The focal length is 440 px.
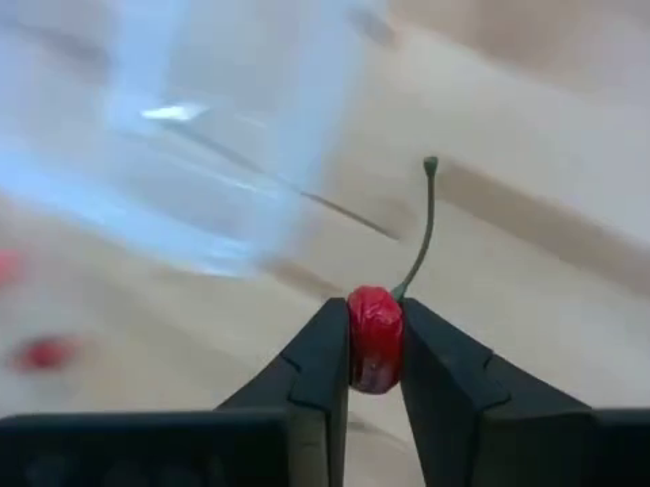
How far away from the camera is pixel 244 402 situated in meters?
0.060

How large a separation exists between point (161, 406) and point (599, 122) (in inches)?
10.75

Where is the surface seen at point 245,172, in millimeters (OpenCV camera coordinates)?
(-41, -37, 234)

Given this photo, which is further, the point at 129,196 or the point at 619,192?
the point at 129,196

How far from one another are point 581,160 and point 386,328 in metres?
0.144

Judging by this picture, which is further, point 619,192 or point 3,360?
point 3,360

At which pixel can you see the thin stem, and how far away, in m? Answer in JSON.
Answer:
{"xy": [429, 222], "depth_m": 0.206}

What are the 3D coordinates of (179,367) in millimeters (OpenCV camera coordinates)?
(-84, 72, 259)

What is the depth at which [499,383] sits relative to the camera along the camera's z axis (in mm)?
64

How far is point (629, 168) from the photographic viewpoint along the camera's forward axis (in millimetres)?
179

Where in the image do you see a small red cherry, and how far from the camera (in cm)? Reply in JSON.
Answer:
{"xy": [373, 355], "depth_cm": 9.2}

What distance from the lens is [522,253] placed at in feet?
0.640

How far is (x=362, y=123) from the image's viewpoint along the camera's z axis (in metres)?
0.212

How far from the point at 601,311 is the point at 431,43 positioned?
141 mm

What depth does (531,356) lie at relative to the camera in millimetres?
198

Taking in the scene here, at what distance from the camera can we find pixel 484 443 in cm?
5.9

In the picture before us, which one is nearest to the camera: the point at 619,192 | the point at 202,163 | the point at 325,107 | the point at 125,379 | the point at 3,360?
the point at 619,192

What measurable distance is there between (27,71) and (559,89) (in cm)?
29.8

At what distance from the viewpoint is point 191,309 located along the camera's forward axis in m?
0.253
